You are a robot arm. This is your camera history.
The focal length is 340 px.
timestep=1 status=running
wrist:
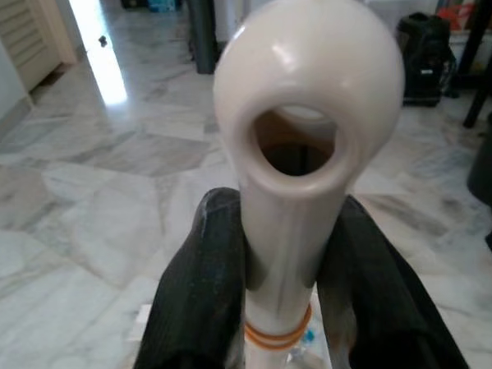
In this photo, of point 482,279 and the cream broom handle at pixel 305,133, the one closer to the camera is the cream broom handle at pixel 305,133.
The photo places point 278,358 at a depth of 11.7 cm.
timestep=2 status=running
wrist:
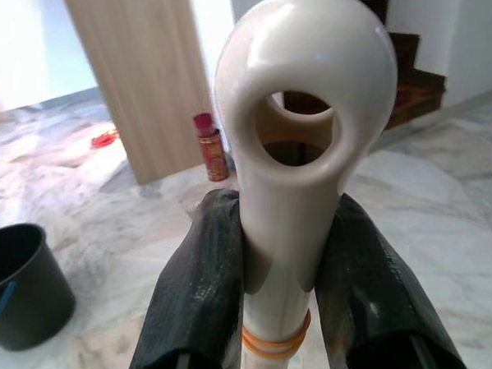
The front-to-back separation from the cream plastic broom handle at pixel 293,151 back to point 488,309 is 76.9 cm.
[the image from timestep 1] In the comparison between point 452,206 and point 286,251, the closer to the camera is point 286,251.
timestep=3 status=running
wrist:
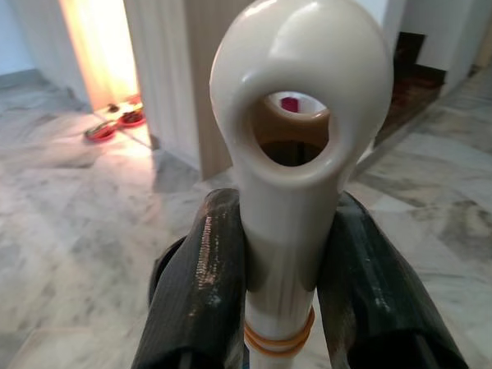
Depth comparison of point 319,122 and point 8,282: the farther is point 8,282.
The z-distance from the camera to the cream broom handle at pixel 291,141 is 7.2 cm.
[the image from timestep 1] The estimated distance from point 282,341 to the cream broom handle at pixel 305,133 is 7.6 cm.
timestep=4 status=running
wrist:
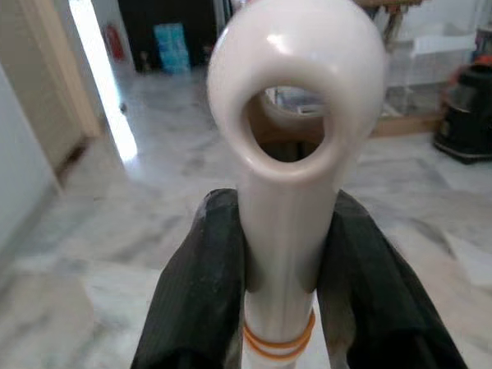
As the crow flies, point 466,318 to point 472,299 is 7.2 cm.
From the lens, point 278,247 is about 7.4 cm away.
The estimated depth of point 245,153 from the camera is 6.2 cm.
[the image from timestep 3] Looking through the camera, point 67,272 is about 101.9 cm away.
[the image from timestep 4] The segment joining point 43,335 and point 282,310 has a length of 110.5 cm.
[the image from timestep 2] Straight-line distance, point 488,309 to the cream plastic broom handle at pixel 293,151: 103.2 cm.
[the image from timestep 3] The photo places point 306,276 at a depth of 8.1 cm.
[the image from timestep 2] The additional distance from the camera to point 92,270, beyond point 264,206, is 109.9 cm.
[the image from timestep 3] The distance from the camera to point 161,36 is 115.5 cm.
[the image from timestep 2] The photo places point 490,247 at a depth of 96.8 cm.
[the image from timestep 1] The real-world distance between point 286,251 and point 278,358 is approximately 6.4 cm.
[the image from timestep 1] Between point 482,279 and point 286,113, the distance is 109.6 cm.
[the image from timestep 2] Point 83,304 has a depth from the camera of 104.3 cm.
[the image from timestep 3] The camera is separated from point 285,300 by 8.8 cm.
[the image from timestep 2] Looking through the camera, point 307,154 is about 7.0 cm away.
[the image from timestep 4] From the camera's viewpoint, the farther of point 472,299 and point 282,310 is point 472,299.
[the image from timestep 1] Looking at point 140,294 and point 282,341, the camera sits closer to point 282,341.
